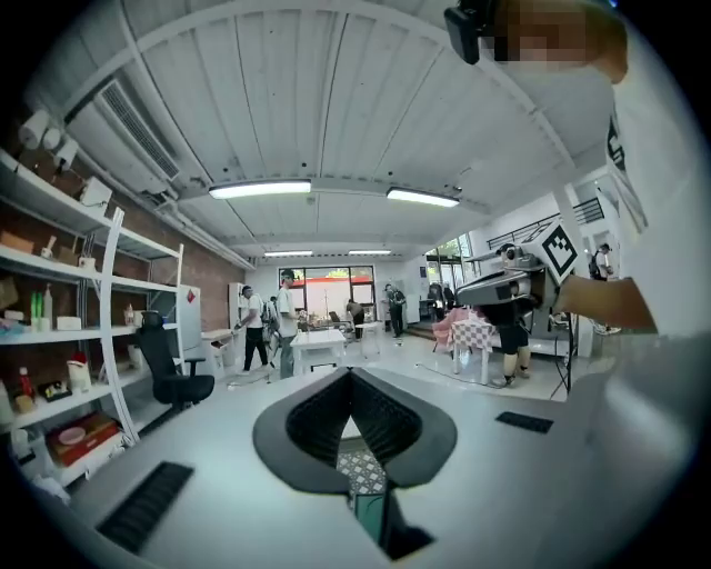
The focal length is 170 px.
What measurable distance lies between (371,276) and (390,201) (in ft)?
8.604

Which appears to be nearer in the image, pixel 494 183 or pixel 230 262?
pixel 494 183

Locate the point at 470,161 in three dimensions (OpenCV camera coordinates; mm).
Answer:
(1588, -1643, 1656)

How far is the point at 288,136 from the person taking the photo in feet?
4.327

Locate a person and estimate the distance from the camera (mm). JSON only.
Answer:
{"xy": [288, 321], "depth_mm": 2120}

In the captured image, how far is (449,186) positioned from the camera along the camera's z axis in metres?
2.246

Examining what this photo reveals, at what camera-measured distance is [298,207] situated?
105.48 inches

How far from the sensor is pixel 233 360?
9.525 ft

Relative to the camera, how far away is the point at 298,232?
366.0cm

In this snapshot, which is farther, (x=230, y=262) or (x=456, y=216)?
(x=230, y=262)

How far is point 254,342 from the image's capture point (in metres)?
2.727

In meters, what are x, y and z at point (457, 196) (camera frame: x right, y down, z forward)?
(1.885, -1.579, 2.497)

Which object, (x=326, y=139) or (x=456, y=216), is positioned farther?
(x=456, y=216)

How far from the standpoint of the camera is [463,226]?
3632 millimetres

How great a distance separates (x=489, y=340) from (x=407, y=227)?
9.833ft

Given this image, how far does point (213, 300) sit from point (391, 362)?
400.8cm

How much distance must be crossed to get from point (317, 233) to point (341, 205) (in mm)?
1259

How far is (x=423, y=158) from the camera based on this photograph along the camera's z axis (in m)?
1.721
